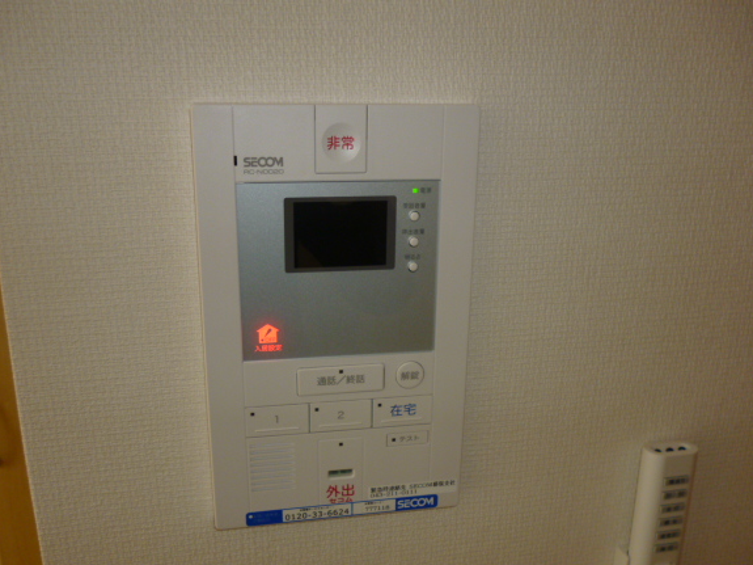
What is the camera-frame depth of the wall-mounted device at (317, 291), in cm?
45.9
